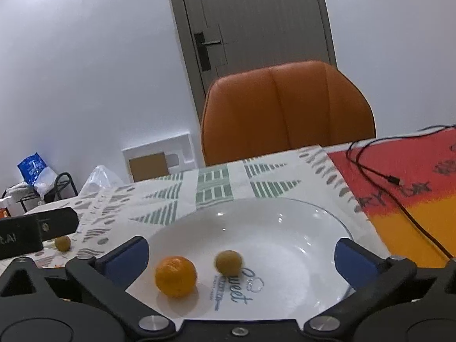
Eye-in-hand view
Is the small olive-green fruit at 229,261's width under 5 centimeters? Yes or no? Yes.
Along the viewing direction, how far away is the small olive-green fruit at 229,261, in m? It's about 0.262 meters away.
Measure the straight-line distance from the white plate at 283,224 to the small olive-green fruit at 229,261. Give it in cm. Just about 7.0 centimeters.
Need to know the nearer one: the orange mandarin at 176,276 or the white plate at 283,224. The orange mandarin, by the look of it.
